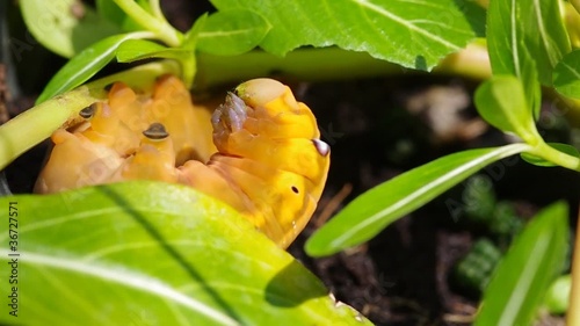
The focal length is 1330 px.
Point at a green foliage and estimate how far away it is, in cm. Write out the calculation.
Location: (400, 197)
Endpoints: (305, 248), (523, 144)
Span in pixels = √((523 - 305)² + (248 - 144)²) = 242 px
Actual span ≈ 3.8 cm
Depth = focal length × actual span / span in pixels = 1330 × 3.8 / 242 = 20.9 cm
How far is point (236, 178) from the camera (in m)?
0.246
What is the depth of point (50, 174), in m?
0.242
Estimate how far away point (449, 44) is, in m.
0.261
